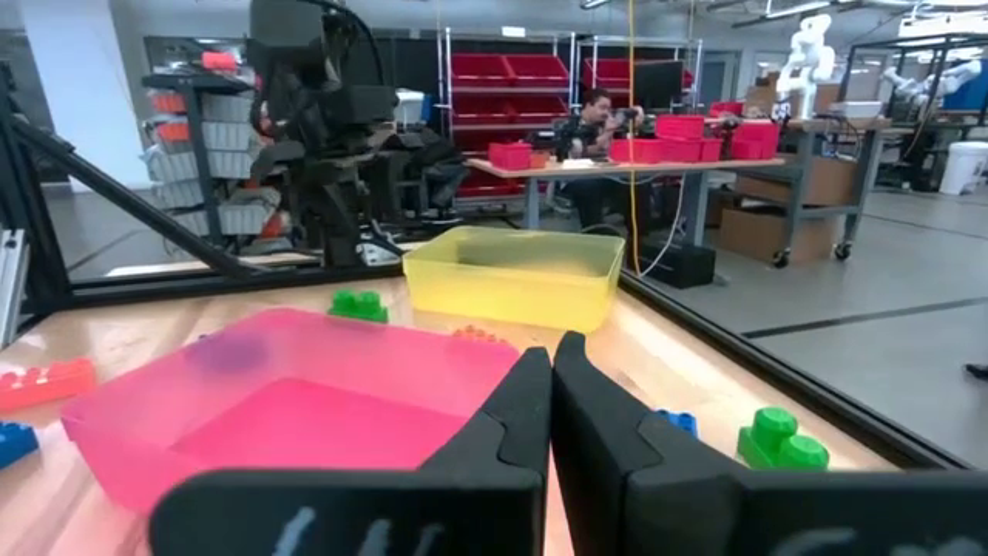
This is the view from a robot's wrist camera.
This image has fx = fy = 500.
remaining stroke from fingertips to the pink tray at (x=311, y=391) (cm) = 29
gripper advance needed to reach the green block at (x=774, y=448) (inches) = 7
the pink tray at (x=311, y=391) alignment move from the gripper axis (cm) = 18 left / 19 down
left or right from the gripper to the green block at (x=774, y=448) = right
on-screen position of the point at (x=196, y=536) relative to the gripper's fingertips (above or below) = below
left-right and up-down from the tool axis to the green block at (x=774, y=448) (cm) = 17 right / 16 down
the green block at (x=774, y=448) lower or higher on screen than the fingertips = lower
